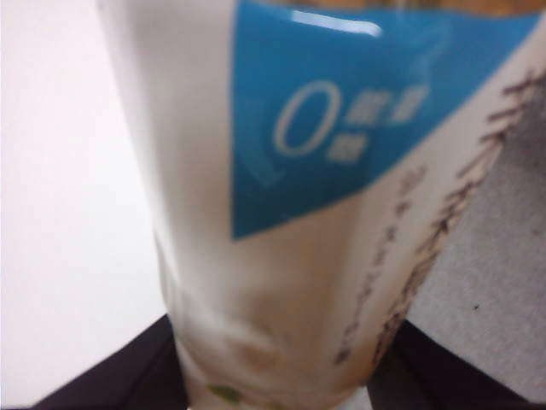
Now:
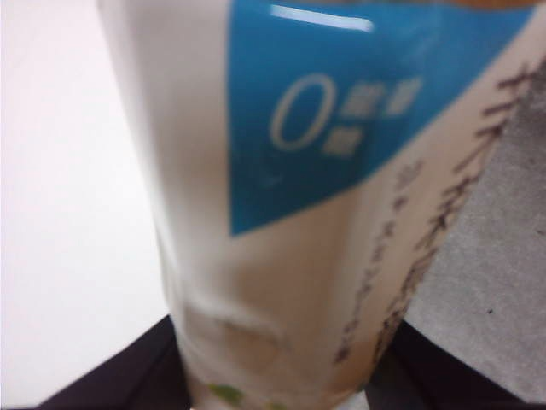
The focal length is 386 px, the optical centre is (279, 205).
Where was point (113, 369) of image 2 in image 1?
on the gripper
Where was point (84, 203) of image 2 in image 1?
[88, 164]
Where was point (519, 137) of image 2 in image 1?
[526, 141]
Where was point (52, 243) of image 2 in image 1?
[49, 200]
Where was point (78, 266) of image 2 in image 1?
[72, 227]
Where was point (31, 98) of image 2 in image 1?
[50, 54]
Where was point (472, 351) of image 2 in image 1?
[453, 346]
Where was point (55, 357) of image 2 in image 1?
[32, 317]
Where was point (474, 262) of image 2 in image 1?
[467, 258]
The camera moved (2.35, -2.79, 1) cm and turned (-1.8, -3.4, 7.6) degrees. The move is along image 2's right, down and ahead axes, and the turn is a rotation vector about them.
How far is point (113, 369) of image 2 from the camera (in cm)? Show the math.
Match in image 1: it moves with the camera, so can't triangulate
Depth ≈ 7.9 cm
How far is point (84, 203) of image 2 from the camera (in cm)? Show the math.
Match in image 1: (88, 164)
Lens distortion: small
Without the rotation = (88, 164) rotated by (1.8, 3.4, -7.6) degrees = (111, 177)
Shift in x = 111 - 84 = 27 px
Pixels from centre = 111 - 279 = -168 px
Depth = (focal length * move right - pixels from centre * move ahead) / shift = (386 * 2.35 - (-168) * 1) / 27 = (907.1 - (-168)) / 27 = 1075.1 / 27 = 39.8 cm
